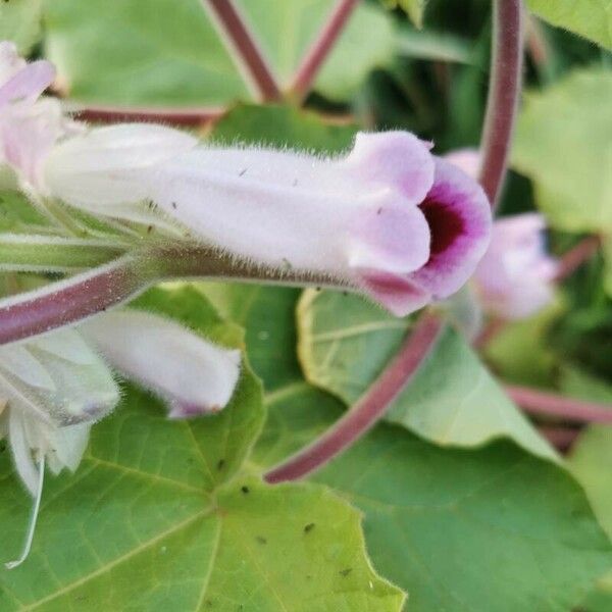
What's the z-distance of point (439, 320) from the camera in m? 0.197 meters
What depth would a depth sensor at the camera report for the green leaf located at (435, 387) in m? 0.195 meters
Is point (584, 278) nearer to the point the photo was taken from than the plant stem located at (365, 405)? Return a boolean. false
Tell me which of point (489, 404) and point (112, 469) sits nearer to the lens. point (112, 469)
